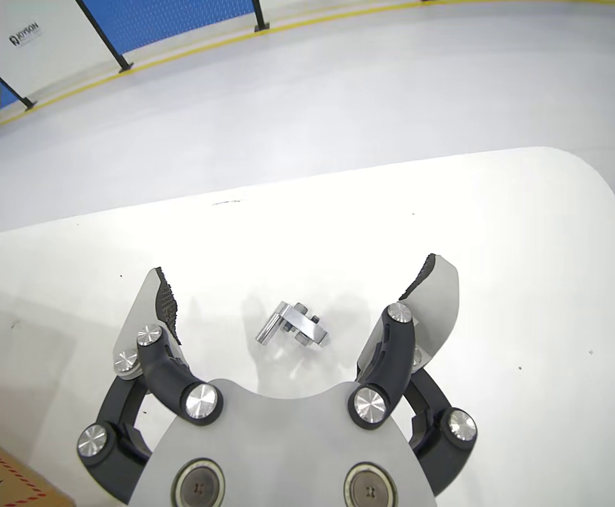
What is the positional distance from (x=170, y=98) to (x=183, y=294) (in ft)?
6.83

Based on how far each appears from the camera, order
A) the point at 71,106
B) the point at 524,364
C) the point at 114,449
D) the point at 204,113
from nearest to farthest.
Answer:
the point at 114,449, the point at 524,364, the point at 204,113, the point at 71,106

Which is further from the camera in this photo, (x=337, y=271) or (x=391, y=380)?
(x=337, y=271)

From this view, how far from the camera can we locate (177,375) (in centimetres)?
6.9

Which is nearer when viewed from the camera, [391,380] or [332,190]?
[391,380]

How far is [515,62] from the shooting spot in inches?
48.96

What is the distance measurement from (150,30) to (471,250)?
3045 millimetres

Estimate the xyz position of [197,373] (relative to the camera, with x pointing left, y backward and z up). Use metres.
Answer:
(0.076, -0.181, -0.098)

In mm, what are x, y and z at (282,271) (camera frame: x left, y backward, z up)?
(11, -204, -21)

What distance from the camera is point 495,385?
14.1 centimetres

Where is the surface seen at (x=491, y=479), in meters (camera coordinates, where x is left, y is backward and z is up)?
(-0.120, -0.120, -0.139)

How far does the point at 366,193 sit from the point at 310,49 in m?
2.04

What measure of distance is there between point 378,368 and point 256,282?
147mm

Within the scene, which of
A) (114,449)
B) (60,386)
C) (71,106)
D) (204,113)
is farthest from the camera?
(71,106)

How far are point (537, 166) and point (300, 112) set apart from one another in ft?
4.54

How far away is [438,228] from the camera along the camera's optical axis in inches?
7.61

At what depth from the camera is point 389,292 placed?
180mm

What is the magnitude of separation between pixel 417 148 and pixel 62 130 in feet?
8.95

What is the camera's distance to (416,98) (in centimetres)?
124.0

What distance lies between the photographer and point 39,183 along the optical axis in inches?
62.26

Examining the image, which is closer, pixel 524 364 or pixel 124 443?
pixel 124 443

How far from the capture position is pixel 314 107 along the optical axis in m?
1.36

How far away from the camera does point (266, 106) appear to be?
144.3 centimetres
